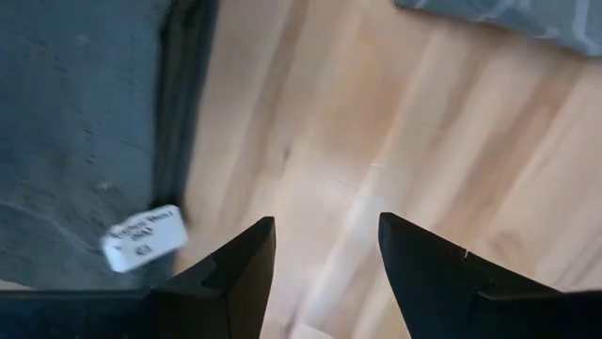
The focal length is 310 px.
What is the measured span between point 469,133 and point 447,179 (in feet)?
0.11

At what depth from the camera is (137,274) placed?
228 millimetres

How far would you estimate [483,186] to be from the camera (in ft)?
0.68

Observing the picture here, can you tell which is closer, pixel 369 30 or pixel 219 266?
pixel 219 266

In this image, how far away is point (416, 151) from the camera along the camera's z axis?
0.20m

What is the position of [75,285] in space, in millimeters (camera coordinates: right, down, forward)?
(-170, 84, 225)

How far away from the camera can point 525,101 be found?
19.4 cm

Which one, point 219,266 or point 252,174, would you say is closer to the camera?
point 219,266

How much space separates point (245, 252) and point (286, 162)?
0.14 metres

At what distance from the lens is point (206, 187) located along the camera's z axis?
214mm

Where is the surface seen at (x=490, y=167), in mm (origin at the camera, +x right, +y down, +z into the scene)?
(126, -4, 204)

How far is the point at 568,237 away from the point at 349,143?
0.17m

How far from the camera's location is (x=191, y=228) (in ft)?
0.72

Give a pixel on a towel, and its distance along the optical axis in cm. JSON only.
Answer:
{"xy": [527, 13], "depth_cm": 18.0}

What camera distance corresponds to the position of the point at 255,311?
0.247ft

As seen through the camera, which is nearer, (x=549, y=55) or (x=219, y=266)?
(x=219, y=266)

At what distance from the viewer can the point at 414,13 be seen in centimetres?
18.6

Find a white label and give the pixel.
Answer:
(142,238)

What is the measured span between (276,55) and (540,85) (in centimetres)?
16.9
